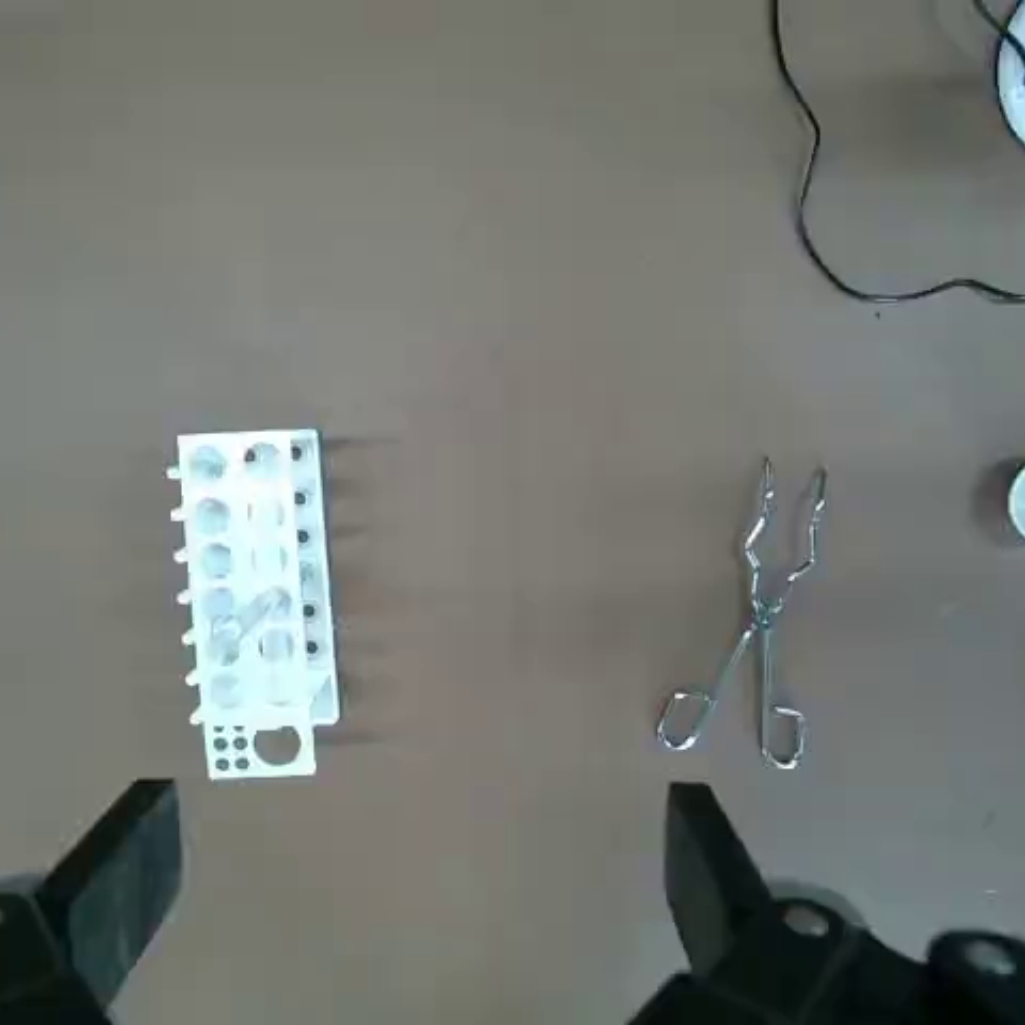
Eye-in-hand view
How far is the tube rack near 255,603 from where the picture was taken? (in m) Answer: 0.520 m
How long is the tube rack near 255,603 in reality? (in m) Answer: 0.220 m
